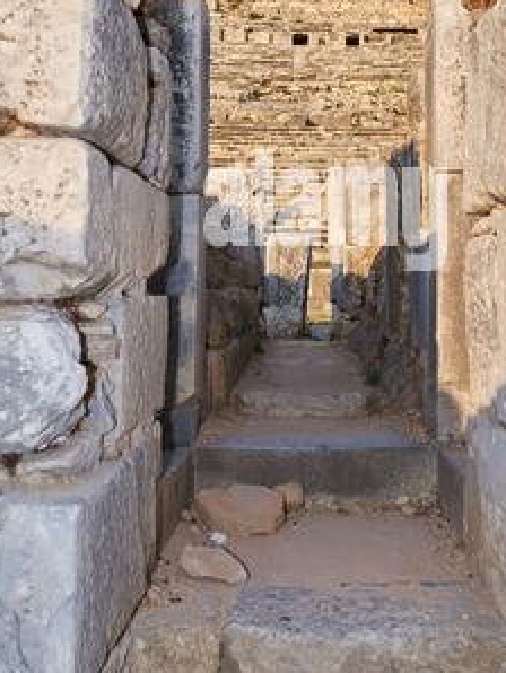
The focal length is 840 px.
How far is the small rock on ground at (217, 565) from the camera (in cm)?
300.0
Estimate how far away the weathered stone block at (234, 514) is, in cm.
363.3
